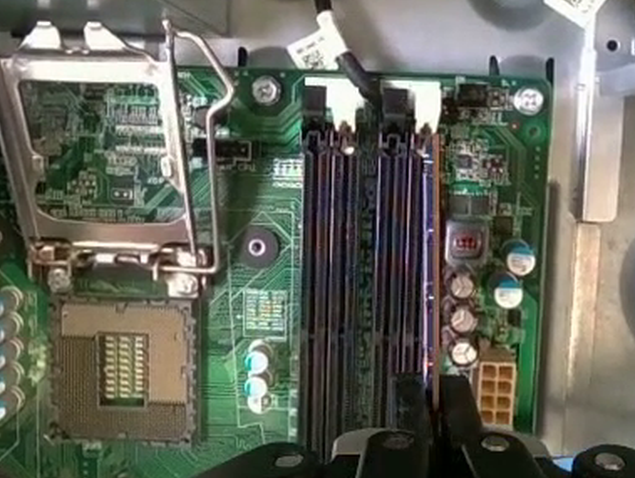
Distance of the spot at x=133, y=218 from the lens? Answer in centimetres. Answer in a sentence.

The depth of the spot at x=133, y=218 is 19.1 centimetres.

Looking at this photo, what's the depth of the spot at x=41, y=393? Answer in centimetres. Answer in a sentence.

From the viewpoint of this photo, the spot at x=41, y=393 is 20.4 centimetres away.

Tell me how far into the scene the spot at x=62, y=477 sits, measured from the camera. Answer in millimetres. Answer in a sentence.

Looking through the camera, the spot at x=62, y=477 is about 207 millimetres away.

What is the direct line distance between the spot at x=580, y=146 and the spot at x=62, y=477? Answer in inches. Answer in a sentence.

In the real scene, the spot at x=580, y=146 and the spot at x=62, y=477 are separated by 7.1 inches, point to point.

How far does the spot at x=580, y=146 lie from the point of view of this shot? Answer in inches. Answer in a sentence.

Measured from the camera, the spot at x=580, y=146 is 7.2 inches away.

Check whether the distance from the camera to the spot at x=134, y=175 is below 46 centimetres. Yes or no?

yes

